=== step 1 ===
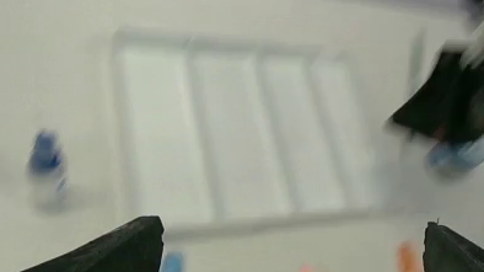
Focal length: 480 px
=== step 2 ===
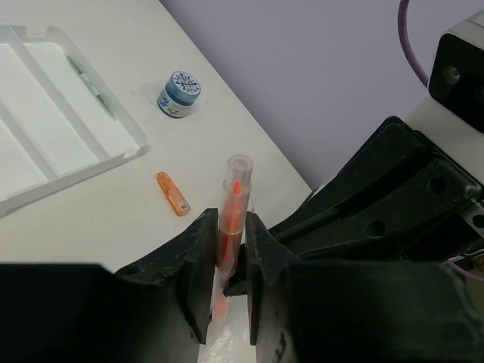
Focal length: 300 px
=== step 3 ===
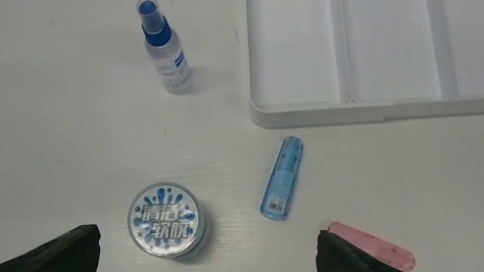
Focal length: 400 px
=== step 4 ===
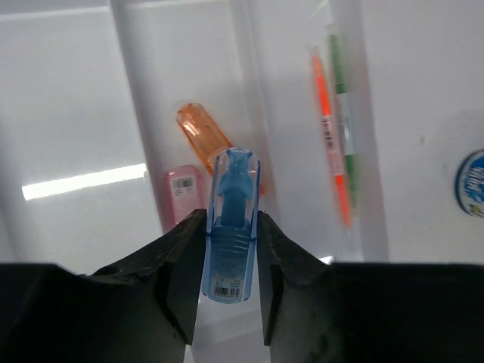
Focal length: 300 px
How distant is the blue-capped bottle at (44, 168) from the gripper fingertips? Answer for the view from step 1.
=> About 36.1 cm.
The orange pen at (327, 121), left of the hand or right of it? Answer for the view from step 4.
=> Right.
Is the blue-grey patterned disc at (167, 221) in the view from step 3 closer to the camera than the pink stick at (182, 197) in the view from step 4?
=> No.
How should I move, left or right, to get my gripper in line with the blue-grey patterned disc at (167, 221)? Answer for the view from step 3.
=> Left.
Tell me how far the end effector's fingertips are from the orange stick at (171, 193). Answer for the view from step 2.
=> About 37.2 cm.
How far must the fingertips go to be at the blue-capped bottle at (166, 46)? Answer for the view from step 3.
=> About 24.6 cm.
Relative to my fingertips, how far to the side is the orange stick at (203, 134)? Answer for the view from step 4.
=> Left 2.2 cm.
